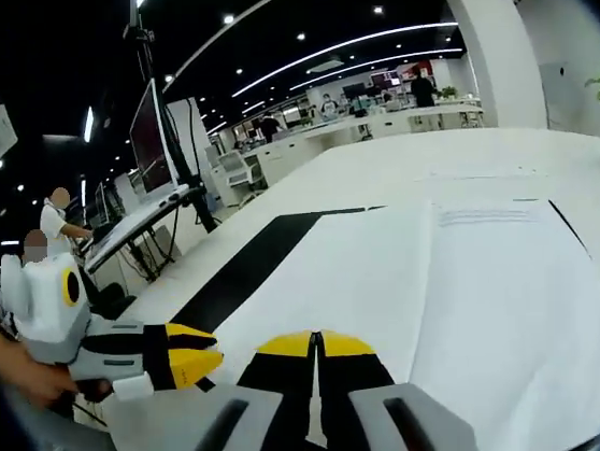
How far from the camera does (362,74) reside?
5046mm

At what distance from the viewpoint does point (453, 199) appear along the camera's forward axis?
277 mm

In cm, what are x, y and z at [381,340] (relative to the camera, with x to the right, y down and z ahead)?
(5.6, 8.0, 13.6)

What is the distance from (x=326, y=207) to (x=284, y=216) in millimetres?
85

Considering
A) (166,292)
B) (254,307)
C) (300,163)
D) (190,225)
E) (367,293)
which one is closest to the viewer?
(367,293)

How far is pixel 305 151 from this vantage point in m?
2.524

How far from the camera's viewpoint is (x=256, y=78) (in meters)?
4.685

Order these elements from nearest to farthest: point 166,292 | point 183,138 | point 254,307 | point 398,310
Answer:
point 398,310 → point 254,307 → point 166,292 → point 183,138

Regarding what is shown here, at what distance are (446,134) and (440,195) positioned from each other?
1.897 feet

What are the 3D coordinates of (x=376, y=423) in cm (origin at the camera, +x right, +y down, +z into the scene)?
(1.9, 5.1, 3.9)

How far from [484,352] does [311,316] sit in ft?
0.468

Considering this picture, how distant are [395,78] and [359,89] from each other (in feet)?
3.537

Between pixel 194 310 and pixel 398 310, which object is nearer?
pixel 398 310

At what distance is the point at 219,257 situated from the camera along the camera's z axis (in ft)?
1.250

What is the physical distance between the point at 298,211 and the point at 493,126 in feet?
9.044

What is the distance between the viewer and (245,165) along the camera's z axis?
307.8 centimetres

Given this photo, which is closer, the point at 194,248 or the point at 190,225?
the point at 194,248

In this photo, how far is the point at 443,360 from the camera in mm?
100

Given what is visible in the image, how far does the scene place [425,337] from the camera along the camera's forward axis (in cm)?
12.2

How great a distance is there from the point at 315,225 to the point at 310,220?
3.0cm

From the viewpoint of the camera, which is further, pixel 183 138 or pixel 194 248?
pixel 183 138

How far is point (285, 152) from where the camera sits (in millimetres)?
2620

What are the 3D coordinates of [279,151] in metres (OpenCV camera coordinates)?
(-0.260, -0.904, 2.663)
